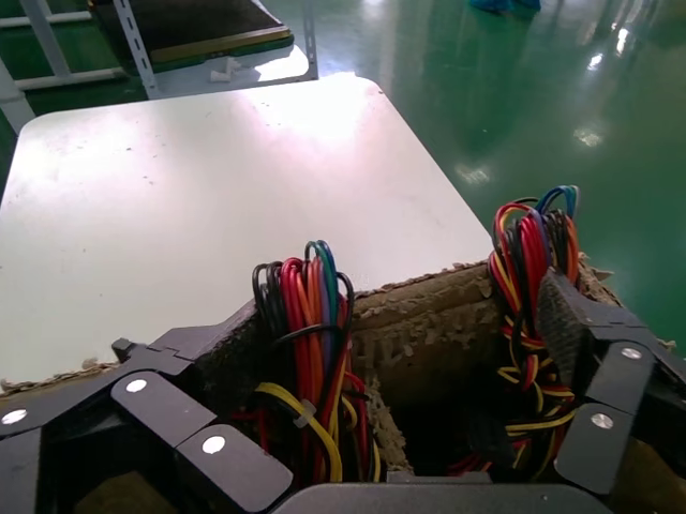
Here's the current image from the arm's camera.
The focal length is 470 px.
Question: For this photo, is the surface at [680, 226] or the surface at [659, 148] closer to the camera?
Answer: the surface at [680, 226]

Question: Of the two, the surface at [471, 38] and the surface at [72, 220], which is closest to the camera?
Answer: the surface at [72, 220]

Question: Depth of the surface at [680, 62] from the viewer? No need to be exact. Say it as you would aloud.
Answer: eight feet

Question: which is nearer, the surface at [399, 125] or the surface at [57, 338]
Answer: the surface at [57, 338]

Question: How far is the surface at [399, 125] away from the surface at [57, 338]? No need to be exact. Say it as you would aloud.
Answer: two feet

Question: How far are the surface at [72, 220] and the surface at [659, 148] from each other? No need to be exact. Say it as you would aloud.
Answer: seven feet

